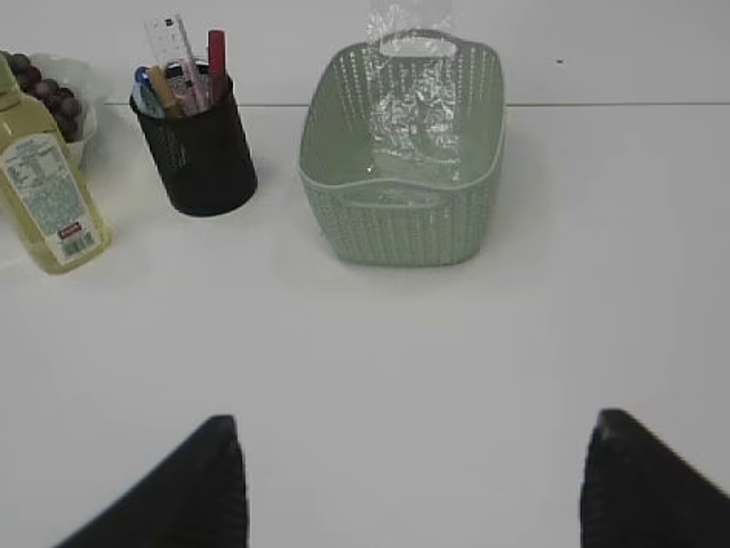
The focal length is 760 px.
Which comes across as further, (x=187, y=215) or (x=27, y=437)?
(x=187, y=215)

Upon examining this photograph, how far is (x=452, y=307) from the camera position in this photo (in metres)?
0.56

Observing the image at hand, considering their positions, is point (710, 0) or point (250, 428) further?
point (710, 0)

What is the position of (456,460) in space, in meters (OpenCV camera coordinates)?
(0.058, 0.118, 0.476)

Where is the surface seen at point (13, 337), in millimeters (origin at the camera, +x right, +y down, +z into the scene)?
(-263, 48, 593)

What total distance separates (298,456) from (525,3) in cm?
61.6

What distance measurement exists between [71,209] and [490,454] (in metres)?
0.37

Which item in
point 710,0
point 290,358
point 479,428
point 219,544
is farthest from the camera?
point 710,0

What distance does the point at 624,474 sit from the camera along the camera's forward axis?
0.317ft

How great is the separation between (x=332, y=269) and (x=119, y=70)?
412 millimetres

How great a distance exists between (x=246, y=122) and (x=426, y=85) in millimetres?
194

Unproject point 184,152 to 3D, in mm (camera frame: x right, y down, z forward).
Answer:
(-145, -99, 626)

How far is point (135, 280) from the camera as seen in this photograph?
0.62 metres

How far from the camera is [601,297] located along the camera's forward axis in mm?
556

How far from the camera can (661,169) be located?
2.124 feet

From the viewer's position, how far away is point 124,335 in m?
0.58

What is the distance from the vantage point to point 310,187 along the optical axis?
0.55 m

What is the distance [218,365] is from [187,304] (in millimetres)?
70

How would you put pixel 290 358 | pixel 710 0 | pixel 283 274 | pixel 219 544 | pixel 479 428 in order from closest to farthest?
pixel 219 544
pixel 479 428
pixel 290 358
pixel 283 274
pixel 710 0

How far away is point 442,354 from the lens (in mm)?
536

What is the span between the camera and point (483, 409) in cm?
49.9

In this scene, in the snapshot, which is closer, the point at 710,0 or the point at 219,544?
the point at 219,544

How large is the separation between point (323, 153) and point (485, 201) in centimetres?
15.8
